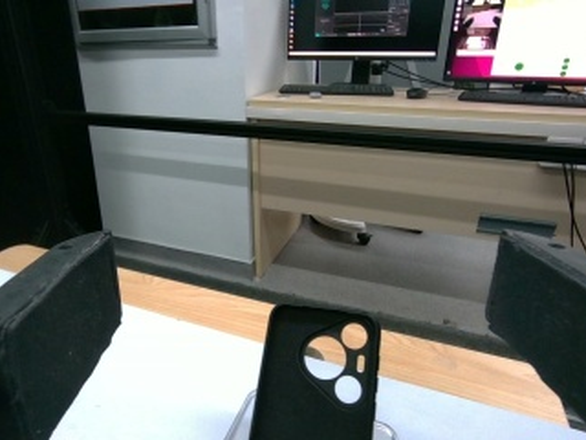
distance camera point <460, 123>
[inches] About 47.5 in.
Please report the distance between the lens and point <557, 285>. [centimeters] About 7.7 cm.
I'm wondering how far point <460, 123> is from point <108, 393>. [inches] About 45.9 in.
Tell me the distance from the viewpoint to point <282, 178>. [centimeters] About 151.7 cm.
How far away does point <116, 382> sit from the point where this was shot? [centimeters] About 37.0 cm.
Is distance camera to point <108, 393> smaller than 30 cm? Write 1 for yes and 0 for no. 0
